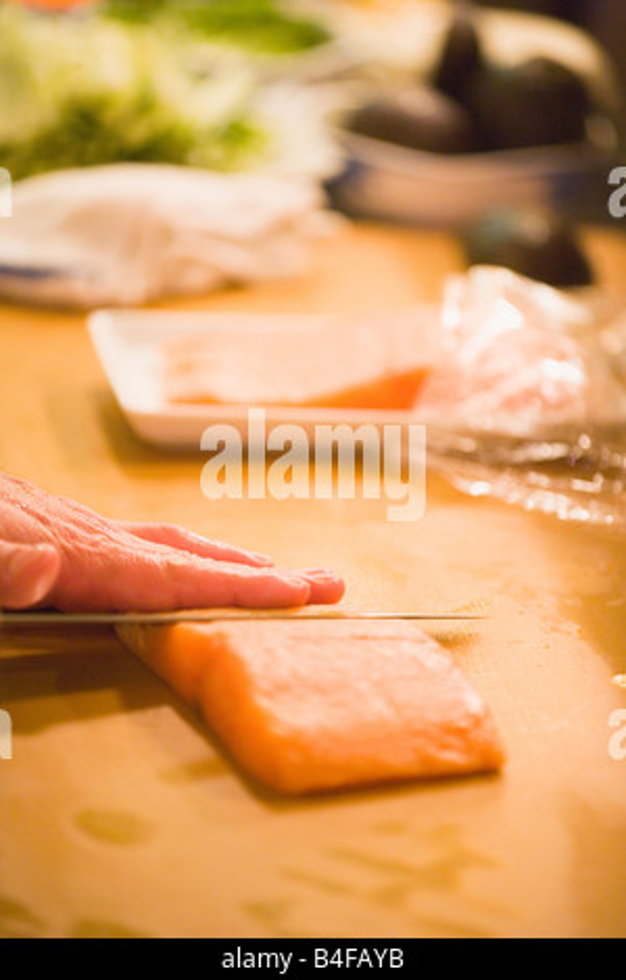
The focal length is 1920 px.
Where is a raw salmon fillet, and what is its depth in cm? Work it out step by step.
Position in the image: (326, 701)
Edges: (122, 634), (497, 739)
Size in pixels = √((497 - 122)² + (739 - 634)²) = 389 px
Physical size ≈ 14.1 cm
Distance = focal length · physical size / size in pixels = 1920 · 14.1 / 389 = 69.6 cm
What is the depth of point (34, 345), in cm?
105.1
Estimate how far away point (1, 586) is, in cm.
69.2
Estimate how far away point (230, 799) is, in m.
0.673
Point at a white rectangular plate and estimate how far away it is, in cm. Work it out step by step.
Position in the image: (193, 420)
Edges: (97, 349), (414, 420)
Size in pixels = √((414 - 97)² + (420 - 349)²) = 325 px
Physical size ≈ 16.3 cm
Distance = focal length · physical size / size in pixels = 1920 · 16.3 / 325 = 96.3 cm
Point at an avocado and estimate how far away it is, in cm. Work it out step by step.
Position in the image: (416, 121)
Edges: (353, 113), (474, 130)
Size in pixels = √((474 - 353)² + (130 - 113)²) = 122 px
Physical size ≈ 8.6 cm
Distance = focal length · physical size / size in pixels = 1920 · 8.6 / 122 = 135.3 cm
